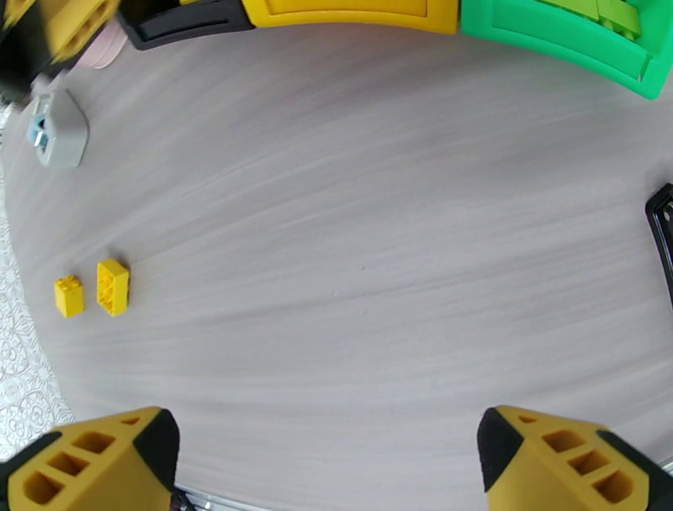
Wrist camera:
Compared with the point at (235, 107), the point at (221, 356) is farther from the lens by 5.7 cm.
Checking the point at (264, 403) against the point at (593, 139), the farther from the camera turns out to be the point at (264, 403).
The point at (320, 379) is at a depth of 25.0 cm.
